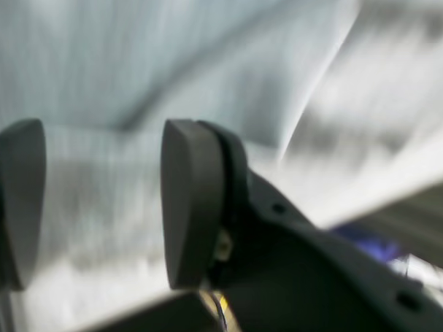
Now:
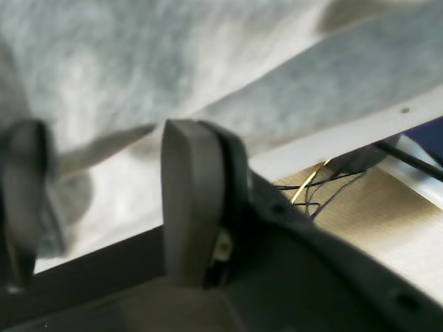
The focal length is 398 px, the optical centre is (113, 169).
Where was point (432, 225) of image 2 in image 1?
hidden
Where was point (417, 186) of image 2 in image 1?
hidden
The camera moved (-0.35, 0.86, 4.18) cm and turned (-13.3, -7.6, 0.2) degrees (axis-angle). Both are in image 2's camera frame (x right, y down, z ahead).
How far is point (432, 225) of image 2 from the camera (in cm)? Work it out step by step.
In image 1: hidden, so can't triangulate
Estimated depth ~ 104.8 cm
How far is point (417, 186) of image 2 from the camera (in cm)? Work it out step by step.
In image 1: hidden, so can't triangulate
Estimated depth ~ 90.8 cm
